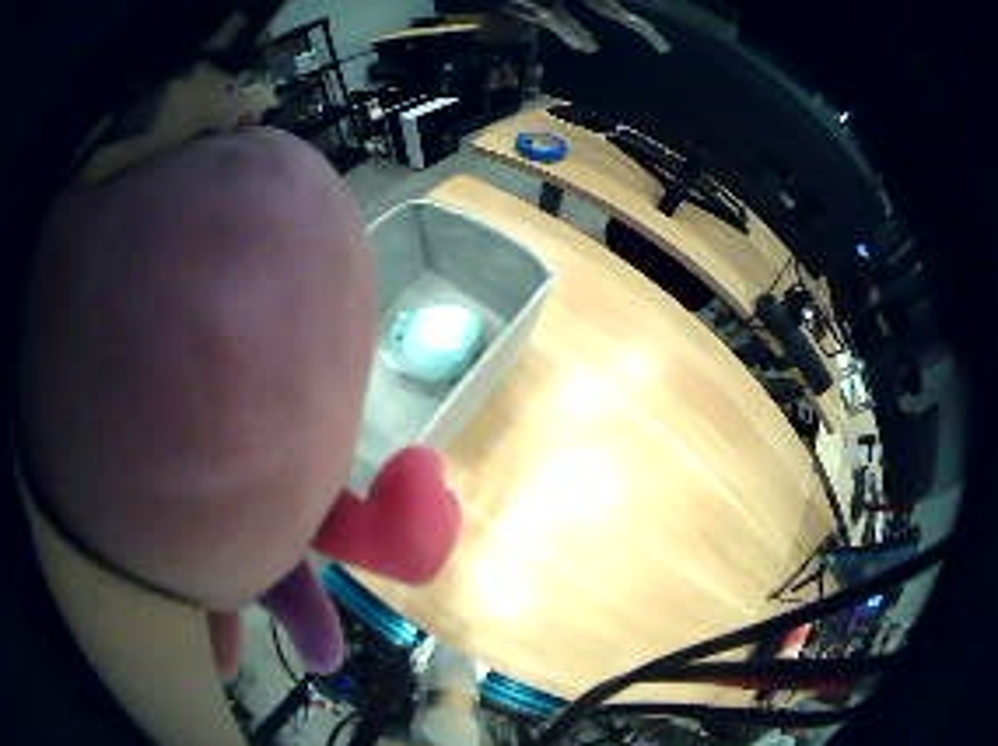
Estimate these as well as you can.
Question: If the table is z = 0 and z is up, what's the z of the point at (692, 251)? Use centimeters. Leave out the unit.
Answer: 6.9

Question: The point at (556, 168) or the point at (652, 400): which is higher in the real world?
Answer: point at (556, 168)

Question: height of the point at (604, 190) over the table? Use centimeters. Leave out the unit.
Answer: 6.8

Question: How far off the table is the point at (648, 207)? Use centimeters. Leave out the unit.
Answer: 6.9

